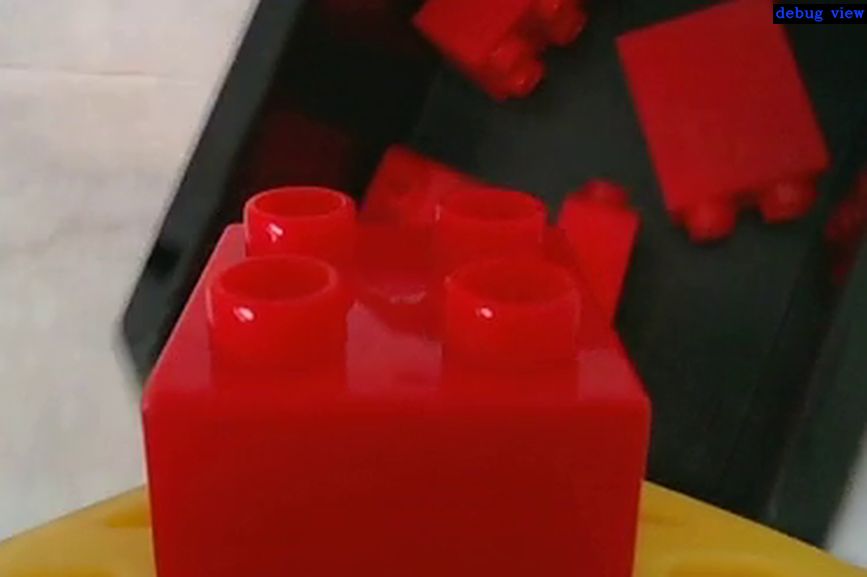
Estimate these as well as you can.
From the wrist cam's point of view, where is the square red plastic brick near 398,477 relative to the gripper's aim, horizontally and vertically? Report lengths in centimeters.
right: 0.0 centimetres, up: 3.2 centimetres
